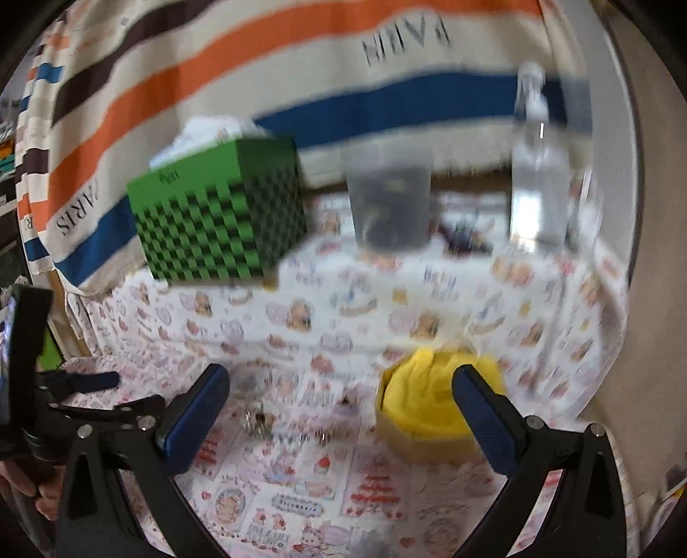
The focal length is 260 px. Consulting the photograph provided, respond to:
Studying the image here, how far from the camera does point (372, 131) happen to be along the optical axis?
10.69 inches

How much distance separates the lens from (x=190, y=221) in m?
0.223

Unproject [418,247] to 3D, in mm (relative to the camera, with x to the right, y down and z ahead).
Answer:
(77, -41, 251)

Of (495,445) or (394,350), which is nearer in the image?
(495,445)

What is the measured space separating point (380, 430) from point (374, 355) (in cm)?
8.9

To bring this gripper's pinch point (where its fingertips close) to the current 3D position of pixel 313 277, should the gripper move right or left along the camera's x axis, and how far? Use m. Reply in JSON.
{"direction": "left", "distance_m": 0.028}

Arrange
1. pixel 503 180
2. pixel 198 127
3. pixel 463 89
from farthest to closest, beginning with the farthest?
pixel 503 180, pixel 198 127, pixel 463 89

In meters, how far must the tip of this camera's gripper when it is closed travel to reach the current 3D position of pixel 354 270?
0.129

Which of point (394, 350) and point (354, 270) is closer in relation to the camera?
point (354, 270)

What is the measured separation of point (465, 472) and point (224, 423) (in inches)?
9.84

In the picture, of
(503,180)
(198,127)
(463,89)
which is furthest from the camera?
(503,180)

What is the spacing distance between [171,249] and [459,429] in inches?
13.19

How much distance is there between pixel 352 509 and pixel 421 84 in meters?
0.404

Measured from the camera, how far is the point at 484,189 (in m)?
0.298

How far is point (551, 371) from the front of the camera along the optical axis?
217 mm

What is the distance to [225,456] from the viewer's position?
20.6cm

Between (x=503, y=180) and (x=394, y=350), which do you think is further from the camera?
(x=503, y=180)

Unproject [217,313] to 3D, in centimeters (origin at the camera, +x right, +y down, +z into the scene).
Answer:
(-15.5, 3.0, 30.2)

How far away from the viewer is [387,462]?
0.196 meters

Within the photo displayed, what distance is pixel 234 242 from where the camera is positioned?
226 millimetres

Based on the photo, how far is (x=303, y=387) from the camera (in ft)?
0.959

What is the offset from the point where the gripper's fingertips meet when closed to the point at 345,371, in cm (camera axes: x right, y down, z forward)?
(0.4, 6.2, 17.8)

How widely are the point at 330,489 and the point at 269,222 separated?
9.97 inches

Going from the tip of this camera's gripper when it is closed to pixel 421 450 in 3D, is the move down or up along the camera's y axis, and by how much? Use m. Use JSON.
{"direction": "down", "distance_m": 0.092}

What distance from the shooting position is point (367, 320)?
0.268m

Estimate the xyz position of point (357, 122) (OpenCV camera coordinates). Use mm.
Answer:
(20, -198, 267)

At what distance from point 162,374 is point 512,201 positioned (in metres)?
0.521
